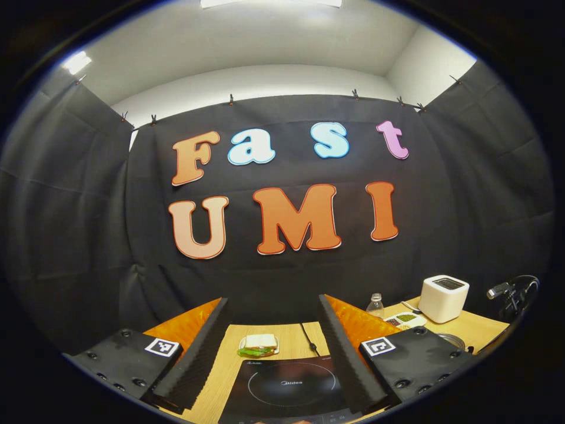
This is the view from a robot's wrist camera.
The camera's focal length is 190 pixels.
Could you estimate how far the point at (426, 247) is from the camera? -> Roughly 0.716 m.
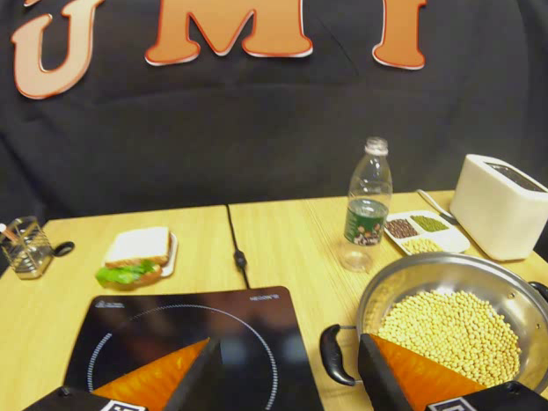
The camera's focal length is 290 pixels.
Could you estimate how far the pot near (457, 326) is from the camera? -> Roughly 0.268 m.
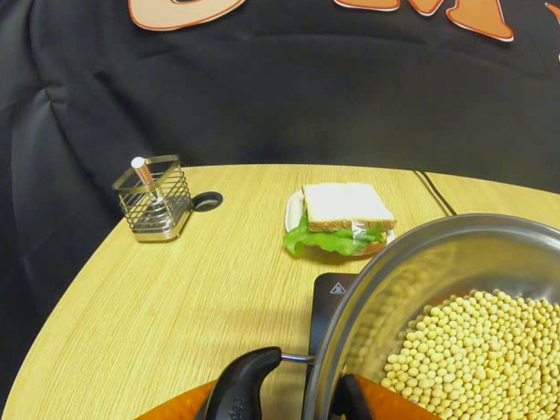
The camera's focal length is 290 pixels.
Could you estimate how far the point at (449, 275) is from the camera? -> Roughly 0.183 m.
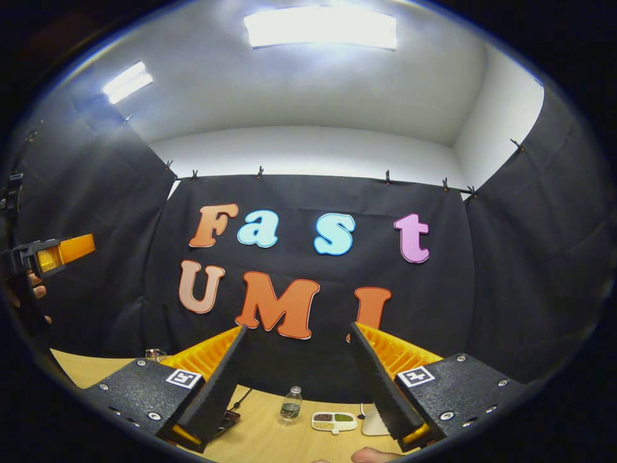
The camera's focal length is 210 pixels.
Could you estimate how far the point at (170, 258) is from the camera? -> Roughly 0.992 m.
